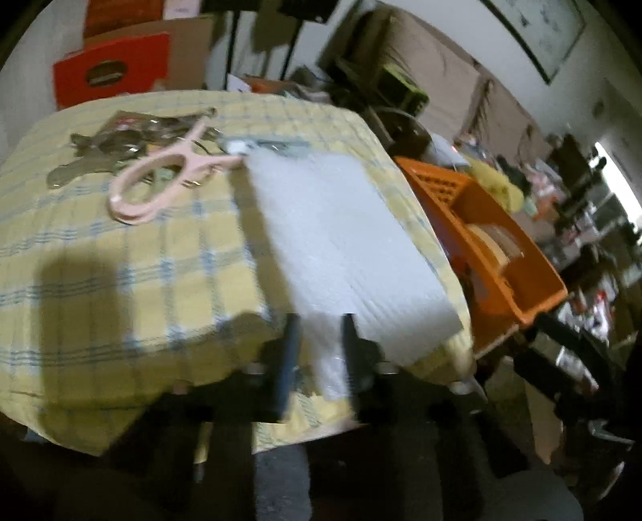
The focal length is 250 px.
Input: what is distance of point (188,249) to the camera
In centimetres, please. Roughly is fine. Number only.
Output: 15
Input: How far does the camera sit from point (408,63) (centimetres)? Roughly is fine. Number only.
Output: 64
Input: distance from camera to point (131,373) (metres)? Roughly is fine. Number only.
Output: 0.10
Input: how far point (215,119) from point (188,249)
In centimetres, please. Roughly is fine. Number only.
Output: 18
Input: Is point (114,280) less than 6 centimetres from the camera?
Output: No
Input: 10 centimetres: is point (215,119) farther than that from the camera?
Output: Yes
